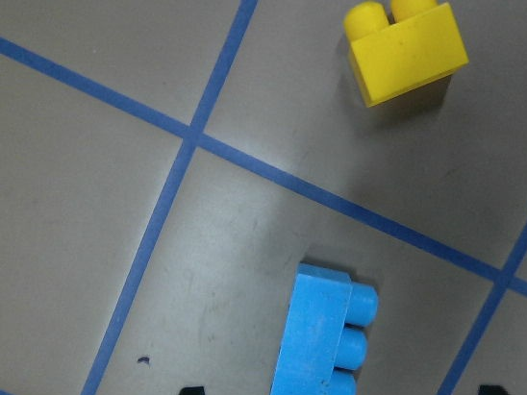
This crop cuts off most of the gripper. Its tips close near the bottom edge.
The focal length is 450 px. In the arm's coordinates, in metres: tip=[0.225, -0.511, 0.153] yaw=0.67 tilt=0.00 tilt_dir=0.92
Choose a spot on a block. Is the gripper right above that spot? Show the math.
Block: at (323, 346)
Where the gripper would land: (330, 298)
Offset right in the picture ≈ -0.005 m
Offset up in the picture ≈ -0.033 m
Picture right, in the arm's axes = (cos(yaw), sin(yaw)) = (cos(0.67), sin(0.67)) = (0.784, 0.621)
Picture up, in the arm's axes = (-sin(yaw), cos(yaw)) = (-0.621, 0.784)
Move = offset right × picture right + offset up × picture up = -0.005 × (0.784, 0.621) + (-0.033) × (-0.621, 0.784) = (0.017, -0.029) m
Goal = tip + move = (0.225, -0.511) + (0.017, -0.029) = (0.242, -0.540) m
Distance to move = √(0.017² + (-0.029)²) = 0.034 m
Lined up (within 0.02 m)? 0.034 ≥ 0.02, so no
